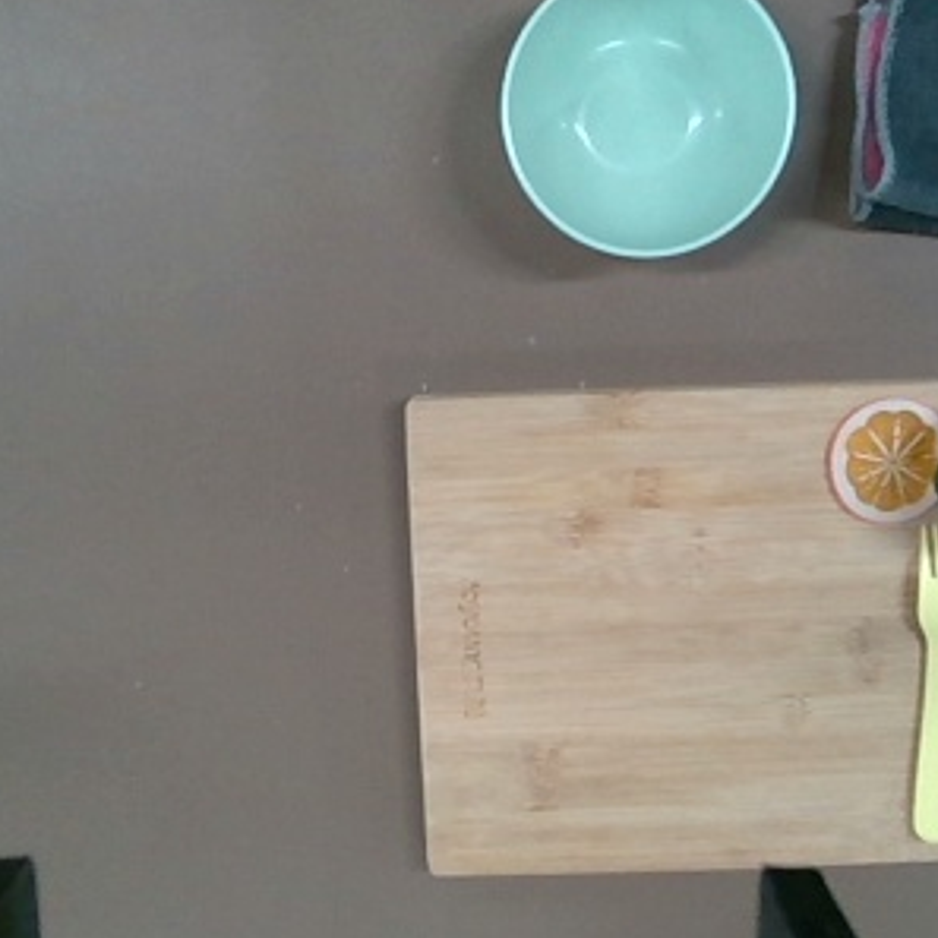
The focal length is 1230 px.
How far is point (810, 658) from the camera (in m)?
0.58
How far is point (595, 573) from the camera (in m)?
0.58
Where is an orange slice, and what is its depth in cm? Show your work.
Location: (885, 446)
Opposite edges: (871, 518), (901, 399)
Apparent size = √((901 − 871)² + (518 − 399)²) = 123 px
Real size ≈ 5.6 cm
Distance from the camera = focal length × real size / apparent size = 1230 × 5.6 / 123 = 56.0 cm
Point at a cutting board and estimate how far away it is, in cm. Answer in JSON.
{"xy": [667, 642], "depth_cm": 58.1}
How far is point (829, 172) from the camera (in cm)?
55.5
